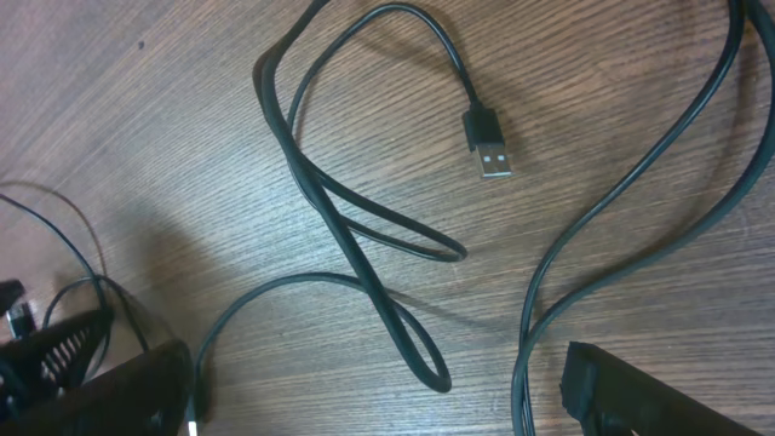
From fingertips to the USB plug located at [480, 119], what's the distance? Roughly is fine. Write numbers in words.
eleven centimetres
